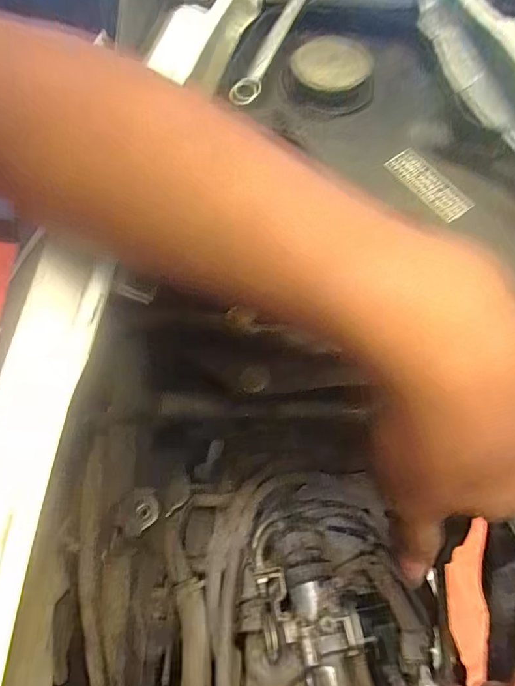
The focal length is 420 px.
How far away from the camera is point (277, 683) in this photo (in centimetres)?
37.9

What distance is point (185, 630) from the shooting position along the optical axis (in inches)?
14.39

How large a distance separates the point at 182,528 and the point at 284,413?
24.4 centimetres

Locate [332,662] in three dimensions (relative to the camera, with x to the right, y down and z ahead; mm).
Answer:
(60, 255, 343)

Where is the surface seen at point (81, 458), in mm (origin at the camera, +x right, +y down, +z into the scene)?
(-116, 76, 277)

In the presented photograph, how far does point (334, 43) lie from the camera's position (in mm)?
323

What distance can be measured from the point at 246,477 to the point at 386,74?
0.381 metres

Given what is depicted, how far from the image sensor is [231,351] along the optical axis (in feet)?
0.861

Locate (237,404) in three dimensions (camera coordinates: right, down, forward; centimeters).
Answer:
(-1.4, 4.2, 28.7)

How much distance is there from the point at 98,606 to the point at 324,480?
0.790 ft

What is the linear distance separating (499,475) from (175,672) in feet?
1.389

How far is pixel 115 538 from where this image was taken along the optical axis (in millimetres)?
258

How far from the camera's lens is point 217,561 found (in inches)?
15.17

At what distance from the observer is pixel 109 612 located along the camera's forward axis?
0.271 m

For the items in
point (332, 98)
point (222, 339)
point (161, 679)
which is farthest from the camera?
point (161, 679)

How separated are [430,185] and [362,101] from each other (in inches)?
3.90

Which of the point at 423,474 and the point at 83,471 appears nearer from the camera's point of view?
the point at 423,474

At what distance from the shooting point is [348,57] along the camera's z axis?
33.4cm

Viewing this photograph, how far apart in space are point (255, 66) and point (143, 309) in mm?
183

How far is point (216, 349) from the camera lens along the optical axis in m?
0.262

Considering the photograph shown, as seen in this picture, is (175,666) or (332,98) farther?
(175,666)

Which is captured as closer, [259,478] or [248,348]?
[248,348]

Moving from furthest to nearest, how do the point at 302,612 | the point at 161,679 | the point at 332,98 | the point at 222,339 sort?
1. the point at 161,679
2. the point at 302,612
3. the point at 332,98
4. the point at 222,339
